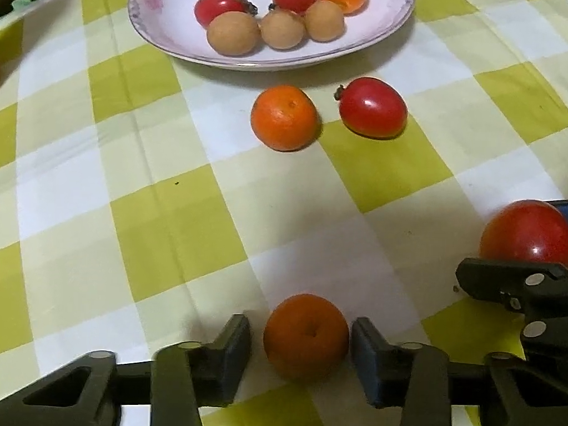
[request] Turning the image 90 degrees counterclockwise, in which half would the cloth at (111,204) land, top or bottom?
[reply] bottom
[request] After a quarter turn to the left, which edge would the cloth at (111,204) be closer to, the top or bottom?
[reply] bottom
